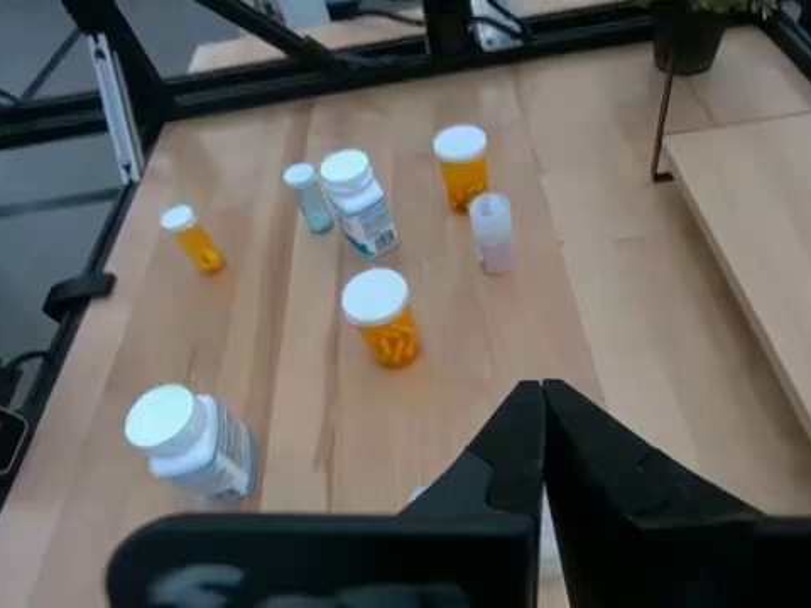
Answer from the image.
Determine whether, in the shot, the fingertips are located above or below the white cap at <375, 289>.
below
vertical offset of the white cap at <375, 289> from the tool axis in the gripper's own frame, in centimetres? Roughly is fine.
6 cm down
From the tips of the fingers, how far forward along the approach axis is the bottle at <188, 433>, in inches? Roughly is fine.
about 6 in
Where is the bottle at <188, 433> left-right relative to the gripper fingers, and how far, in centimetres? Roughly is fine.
18 cm to the left
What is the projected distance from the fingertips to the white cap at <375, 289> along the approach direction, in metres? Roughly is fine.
about 0.25 m
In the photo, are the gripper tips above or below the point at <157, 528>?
above
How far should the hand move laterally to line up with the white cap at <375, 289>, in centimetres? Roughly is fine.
9 cm to the left
